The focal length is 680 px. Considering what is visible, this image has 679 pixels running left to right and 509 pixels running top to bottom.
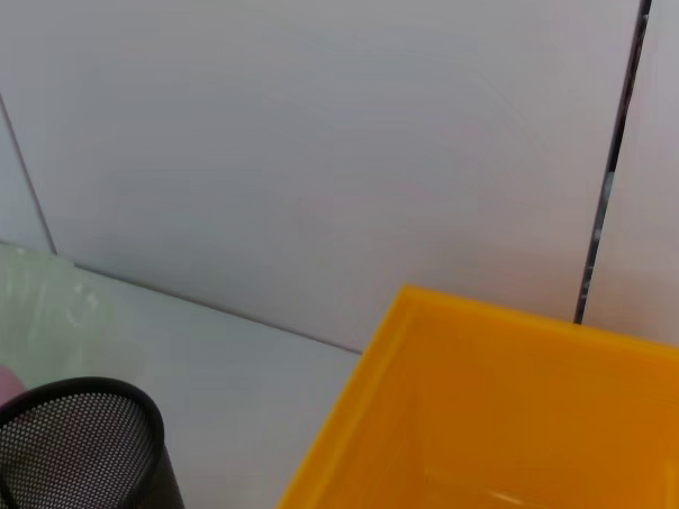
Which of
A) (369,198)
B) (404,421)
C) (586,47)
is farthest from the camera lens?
(369,198)

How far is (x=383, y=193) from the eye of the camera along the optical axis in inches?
14.49

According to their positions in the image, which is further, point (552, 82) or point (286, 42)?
point (286, 42)

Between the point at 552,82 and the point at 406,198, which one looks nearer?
the point at 552,82

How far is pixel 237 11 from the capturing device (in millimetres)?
340

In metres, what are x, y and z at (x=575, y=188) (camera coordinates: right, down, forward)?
(0.110, -0.031, 0.319)

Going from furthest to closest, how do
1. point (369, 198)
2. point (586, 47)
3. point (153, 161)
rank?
point (153, 161)
point (369, 198)
point (586, 47)

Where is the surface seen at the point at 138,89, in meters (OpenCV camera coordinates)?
(-0.117, -0.097, 0.401)

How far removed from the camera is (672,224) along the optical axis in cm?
31.3

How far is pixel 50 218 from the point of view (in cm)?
52.1

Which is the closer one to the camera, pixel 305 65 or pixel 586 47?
pixel 586 47

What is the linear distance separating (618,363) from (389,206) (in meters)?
0.140

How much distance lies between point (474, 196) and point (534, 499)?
0.514ft

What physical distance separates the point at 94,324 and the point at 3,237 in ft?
0.590

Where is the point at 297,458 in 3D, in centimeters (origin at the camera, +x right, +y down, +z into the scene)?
(-2.3, 11.2, 37.5)

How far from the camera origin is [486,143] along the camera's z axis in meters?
0.325

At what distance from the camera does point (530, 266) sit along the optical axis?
13.97 inches

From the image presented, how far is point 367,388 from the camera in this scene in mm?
289

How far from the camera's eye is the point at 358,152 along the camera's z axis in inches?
14.16

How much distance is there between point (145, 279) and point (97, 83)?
0.155 m

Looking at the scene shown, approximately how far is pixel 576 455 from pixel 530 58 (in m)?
0.186

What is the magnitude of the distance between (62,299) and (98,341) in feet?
0.127

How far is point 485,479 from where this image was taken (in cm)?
35.5
